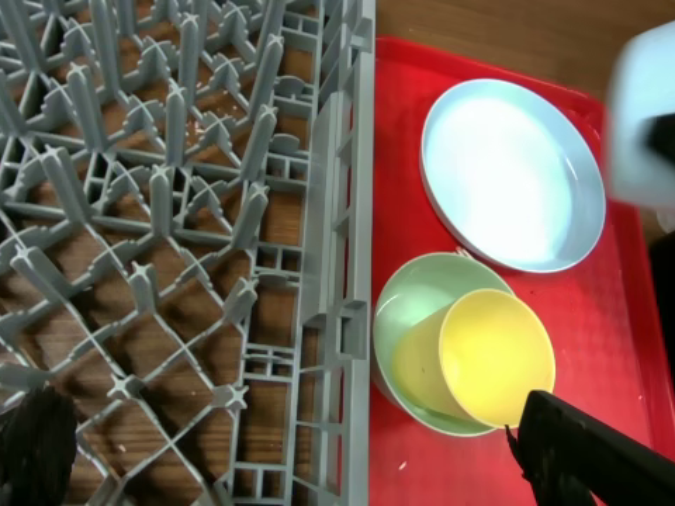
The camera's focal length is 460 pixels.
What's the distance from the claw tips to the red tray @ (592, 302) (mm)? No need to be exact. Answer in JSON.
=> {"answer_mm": 395}
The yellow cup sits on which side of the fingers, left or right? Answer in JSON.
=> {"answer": "right"}
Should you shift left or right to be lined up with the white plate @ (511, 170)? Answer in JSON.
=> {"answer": "right"}
